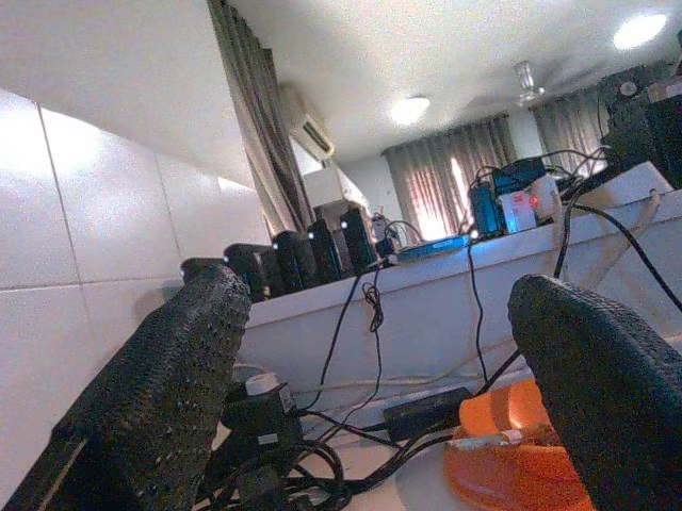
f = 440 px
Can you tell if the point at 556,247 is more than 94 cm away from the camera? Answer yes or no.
no
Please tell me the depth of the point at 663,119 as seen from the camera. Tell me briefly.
It's roughly 67.7 cm from the lens.
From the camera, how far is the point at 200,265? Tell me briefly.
Maybe 74.8 cm.
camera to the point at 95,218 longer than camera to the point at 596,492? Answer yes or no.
yes
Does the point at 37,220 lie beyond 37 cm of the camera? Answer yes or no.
yes
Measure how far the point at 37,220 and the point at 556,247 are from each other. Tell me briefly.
It comes to 68.5 cm.
